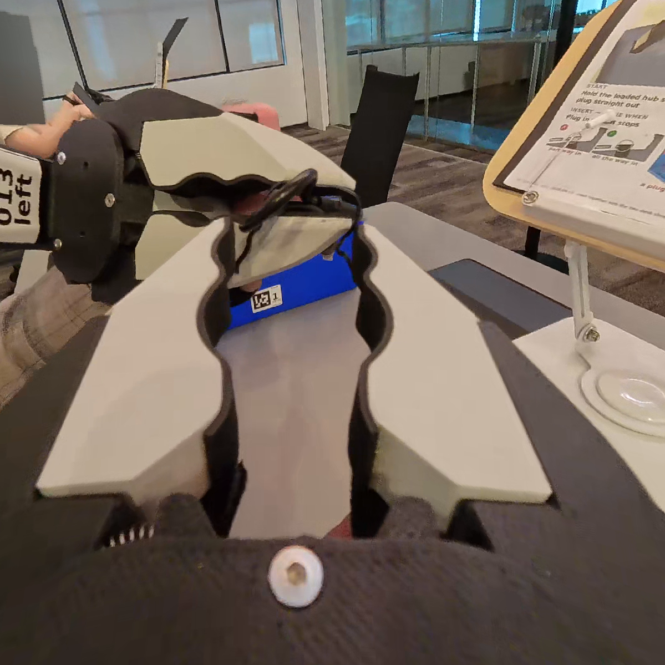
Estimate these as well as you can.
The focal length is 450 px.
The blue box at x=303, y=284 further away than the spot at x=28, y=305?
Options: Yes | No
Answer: Yes
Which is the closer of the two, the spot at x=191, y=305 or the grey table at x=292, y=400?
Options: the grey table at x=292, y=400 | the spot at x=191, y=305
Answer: the spot at x=191, y=305
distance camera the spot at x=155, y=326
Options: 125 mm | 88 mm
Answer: 88 mm
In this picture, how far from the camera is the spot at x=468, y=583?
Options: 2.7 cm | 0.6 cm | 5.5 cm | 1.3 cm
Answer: 5.5 cm
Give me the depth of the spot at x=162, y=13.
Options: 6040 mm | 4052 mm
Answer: 4052 mm
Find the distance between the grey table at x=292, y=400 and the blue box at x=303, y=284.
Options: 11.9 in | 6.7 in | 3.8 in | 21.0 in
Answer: 6.7 in
